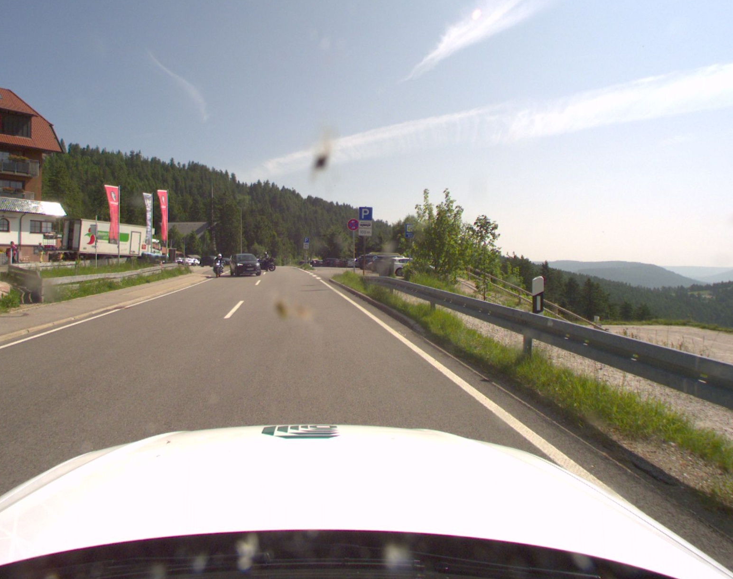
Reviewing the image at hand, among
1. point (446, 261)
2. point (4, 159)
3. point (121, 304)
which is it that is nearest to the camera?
point (121, 304)

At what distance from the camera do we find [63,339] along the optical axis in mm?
7961

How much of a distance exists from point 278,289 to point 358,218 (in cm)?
461

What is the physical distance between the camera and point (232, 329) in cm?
908

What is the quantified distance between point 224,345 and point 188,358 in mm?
945

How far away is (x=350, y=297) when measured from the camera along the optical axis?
15.8m

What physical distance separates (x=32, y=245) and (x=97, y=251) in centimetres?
1139

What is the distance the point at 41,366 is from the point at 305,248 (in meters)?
44.6

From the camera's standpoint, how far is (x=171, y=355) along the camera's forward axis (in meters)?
6.70

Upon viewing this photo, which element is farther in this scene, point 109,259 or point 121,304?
point 109,259

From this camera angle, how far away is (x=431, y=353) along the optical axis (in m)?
7.26

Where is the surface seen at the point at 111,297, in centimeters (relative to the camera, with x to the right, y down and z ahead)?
(-910, 32, 1528)

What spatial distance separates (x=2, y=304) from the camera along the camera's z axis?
11.4 metres

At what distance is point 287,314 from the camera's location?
1149 cm

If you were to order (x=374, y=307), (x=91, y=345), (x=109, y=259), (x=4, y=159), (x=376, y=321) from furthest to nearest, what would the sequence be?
(x=4, y=159)
(x=109, y=259)
(x=374, y=307)
(x=376, y=321)
(x=91, y=345)

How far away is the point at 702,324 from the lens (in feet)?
236

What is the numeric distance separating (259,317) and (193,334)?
2409 millimetres

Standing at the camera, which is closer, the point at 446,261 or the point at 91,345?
the point at 91,345

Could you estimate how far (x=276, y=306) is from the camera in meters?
13.1

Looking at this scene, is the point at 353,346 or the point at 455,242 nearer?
the point at 353,346

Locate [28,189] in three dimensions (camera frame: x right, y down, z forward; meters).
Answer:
(-32.38, -9.37, 39.13)

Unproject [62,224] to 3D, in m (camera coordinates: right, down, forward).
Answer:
(-24.29, -5.04, 33.22)

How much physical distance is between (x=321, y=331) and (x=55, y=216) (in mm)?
44109
